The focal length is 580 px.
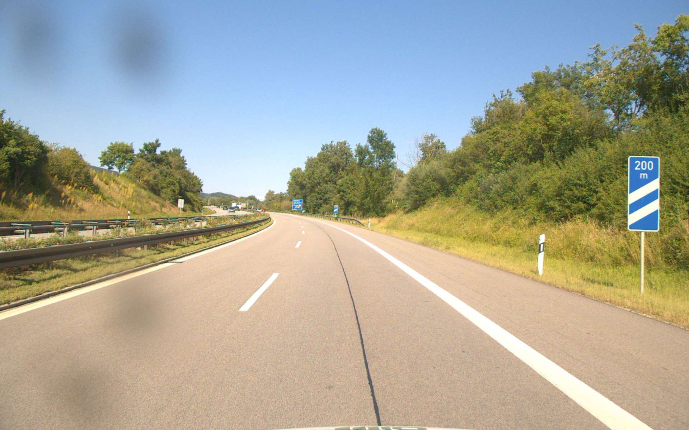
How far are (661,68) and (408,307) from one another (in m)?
26.1

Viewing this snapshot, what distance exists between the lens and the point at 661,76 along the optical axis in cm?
2890

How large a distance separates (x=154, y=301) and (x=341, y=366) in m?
5.59

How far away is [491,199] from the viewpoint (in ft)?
122

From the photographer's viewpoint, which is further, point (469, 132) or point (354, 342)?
point (469, 132)

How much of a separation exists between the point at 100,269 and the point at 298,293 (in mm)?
5592

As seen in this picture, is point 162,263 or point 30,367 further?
point 162,263

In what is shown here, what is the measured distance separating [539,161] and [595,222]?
1668 centimetres

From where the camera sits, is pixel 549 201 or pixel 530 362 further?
pixel 549 201

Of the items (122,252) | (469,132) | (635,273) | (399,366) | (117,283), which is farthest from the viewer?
(469,132)

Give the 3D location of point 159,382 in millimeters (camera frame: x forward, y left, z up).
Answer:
(5261, 1734, -1478)

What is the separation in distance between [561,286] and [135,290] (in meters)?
8.94

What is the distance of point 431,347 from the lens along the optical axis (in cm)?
678

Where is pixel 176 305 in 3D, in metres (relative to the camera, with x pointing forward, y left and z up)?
(9.80, 2.94, -1.53)

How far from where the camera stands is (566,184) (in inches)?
1032

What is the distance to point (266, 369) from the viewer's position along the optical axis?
5758mm

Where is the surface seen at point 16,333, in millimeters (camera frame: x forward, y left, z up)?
(7474, 4303, -1501)

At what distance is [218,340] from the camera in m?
7.05

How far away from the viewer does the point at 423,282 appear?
12889 millimetres

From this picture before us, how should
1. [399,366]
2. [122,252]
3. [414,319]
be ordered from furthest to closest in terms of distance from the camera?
[122,252]
[414,319]
[399,366]

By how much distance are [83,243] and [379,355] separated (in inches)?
425

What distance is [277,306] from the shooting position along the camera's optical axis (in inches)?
384

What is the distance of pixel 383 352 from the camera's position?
6.46 meters
